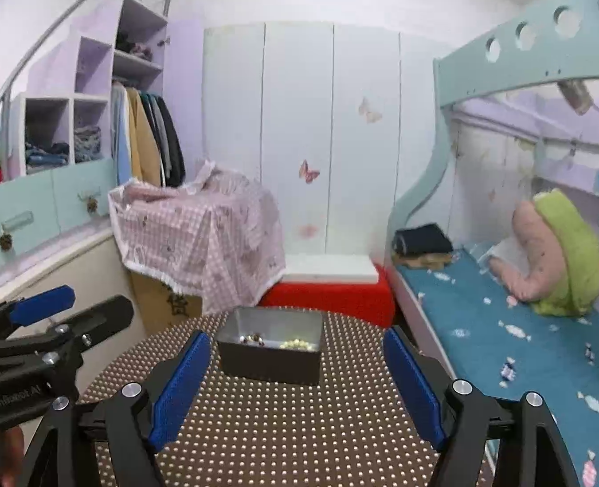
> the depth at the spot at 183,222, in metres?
about 0.894 m
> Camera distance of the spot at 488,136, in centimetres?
about 140.0 cm
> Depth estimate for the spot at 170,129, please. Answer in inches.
about 52.0 in
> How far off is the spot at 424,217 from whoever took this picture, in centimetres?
about 160.9 cm
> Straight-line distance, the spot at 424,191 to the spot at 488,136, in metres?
about 0.644 m
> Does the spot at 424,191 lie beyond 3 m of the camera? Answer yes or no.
no
